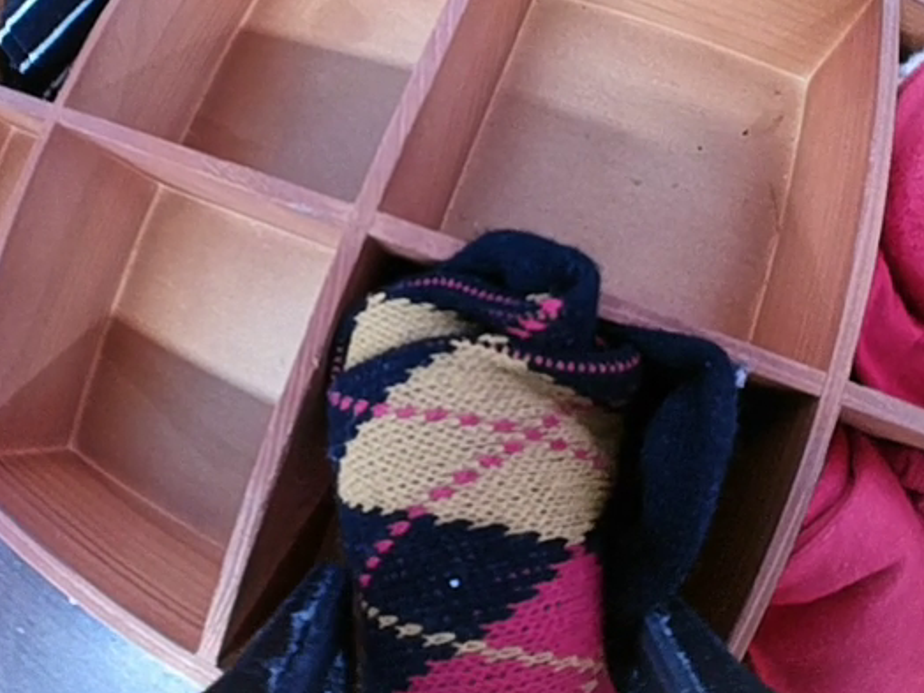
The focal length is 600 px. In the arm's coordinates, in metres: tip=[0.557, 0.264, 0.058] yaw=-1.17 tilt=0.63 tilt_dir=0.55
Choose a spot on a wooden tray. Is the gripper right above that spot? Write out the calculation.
Wooden tray: at (365, 59)
Spot straight below the gripper: (479, 592)
Gap right in the image: about -0.032 m
Gap up in the image: about 0.123 m
Image right, in the arm's axes = (cos(yaw), sin(yaw)) = (cos(-1.17), sin(-1.17)) = (0.390, -0.921)
Image up, in the arm's axes = (-sin(yaw), cos(yaw)) = (0.921, 0.390)
Move = gap right * image right + gap up * image up = -0.032 * (0.390, -0.921) + 0.123 * (0.921, 0.390) = (0.101, 0.077) m
Goal = tip + move = (0.557, 0.264) + (0.101, 0.077) = (0.658, 0.341) m
Length of the move = sqrt(0.101^2 + 0.077^2) = 0.127 m
Lined up (within 0.02 m)? 0.127 >= 0.02, so no
